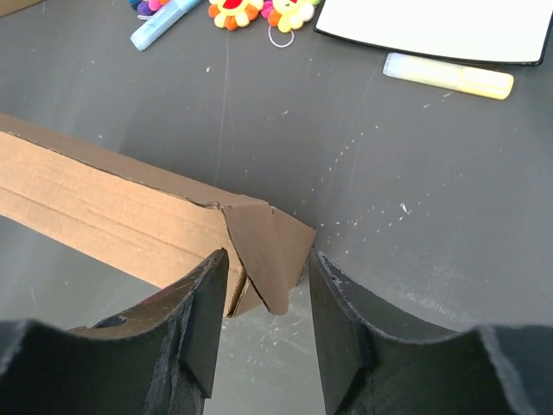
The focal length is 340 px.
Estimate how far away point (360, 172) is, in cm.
34.3
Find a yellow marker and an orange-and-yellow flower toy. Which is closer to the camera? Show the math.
Yellow marker: at (475, 81), depth ≈ 31.6 cm
Orange-and-yellow flower toy: at (231, 15), depth ≈ 38.5 cm
Comparison: 31.6 < 38.5
Closer to the camera: yellow marker
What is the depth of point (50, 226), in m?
0.197
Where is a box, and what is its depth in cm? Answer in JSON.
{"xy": [149, 220], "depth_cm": 18.1}
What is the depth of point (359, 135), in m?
0.348
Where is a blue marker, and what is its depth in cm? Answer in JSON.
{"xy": [143, 42], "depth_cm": 41.4}
